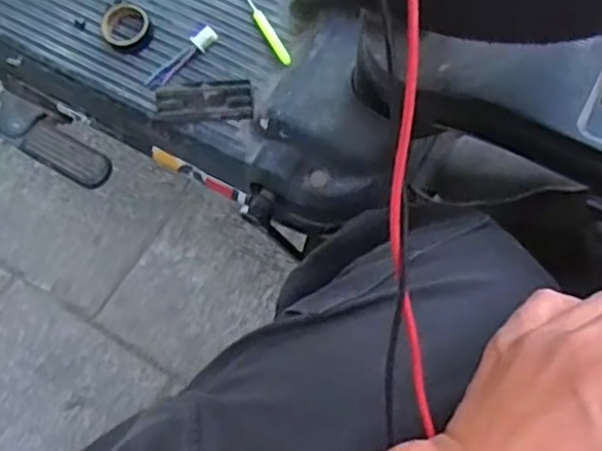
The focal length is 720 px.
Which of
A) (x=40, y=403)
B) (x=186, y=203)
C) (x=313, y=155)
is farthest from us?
(x=186, y=203)

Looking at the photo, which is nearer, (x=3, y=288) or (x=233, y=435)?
(x=233, y=435)

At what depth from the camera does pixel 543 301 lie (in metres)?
0.343

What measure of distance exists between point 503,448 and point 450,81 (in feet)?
0.755

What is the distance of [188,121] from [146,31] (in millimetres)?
105

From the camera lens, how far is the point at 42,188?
0.921 m

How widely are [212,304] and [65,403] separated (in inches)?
7.47

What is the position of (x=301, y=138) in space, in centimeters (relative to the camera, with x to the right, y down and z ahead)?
(0.0, -7.0, 58.4)

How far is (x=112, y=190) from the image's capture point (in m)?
0.916

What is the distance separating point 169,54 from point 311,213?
195 millimetres

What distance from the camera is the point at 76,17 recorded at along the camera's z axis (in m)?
0.680

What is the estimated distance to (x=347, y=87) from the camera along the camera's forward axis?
599 mm

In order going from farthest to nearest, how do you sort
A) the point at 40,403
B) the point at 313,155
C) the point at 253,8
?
the point at 40,403 → the point at 253,8 → the point at 313,155

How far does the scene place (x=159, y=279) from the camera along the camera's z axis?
2.876 ft

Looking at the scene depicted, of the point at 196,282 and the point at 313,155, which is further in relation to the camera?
the point at 196,282

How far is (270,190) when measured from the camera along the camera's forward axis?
23.85 inches

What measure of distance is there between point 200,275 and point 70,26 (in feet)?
1.094

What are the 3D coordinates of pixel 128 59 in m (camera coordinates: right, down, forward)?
(-0.156, -0.151, 0.658)

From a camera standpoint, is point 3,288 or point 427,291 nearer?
point 427,291

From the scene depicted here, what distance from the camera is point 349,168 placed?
59.4cm

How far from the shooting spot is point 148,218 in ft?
2.968

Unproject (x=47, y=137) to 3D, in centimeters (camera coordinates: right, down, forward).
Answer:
(-24.3, -8.5, 70.6)

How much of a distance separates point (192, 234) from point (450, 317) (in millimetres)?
557
